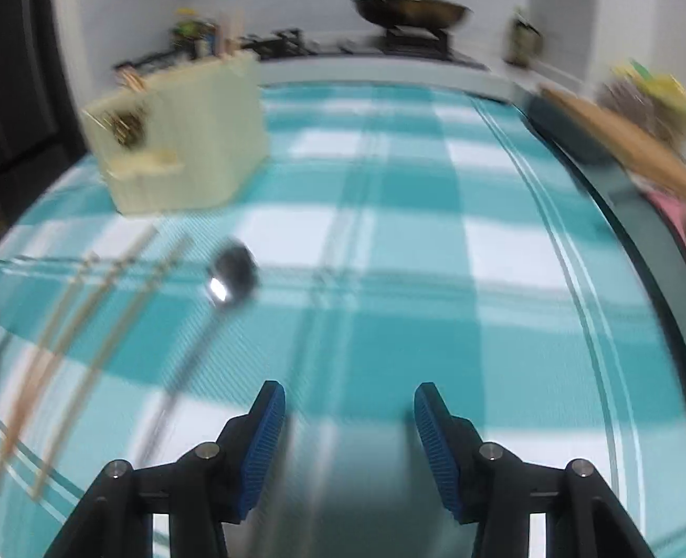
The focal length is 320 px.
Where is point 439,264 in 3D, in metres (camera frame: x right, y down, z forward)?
(0.064, -0.010, 0.209)

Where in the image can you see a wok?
(409, 10)

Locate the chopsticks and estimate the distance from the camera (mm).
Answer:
(73, 325), 181 mm

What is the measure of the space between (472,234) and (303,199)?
0.14 metres

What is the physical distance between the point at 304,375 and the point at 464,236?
15.4 centimetres

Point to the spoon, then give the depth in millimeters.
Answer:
(233, 276), 185 millimeters

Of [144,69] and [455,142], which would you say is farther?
[144,69]

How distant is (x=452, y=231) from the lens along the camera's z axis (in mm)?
232

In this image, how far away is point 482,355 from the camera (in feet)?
0.52

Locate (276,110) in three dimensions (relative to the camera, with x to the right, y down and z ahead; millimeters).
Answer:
(-109, -279, 471)

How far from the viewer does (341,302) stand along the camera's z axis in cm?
19.0

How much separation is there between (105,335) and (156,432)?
0.09 m

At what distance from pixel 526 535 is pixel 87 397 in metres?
0.22

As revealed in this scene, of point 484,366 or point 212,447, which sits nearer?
point 212,447

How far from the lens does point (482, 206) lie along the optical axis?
10.10 inches

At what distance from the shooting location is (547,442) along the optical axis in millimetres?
120

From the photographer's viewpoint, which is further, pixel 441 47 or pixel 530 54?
pixel 530 54

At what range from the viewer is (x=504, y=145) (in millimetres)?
359

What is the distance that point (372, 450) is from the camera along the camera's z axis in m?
0.13

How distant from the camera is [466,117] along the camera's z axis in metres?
0.43
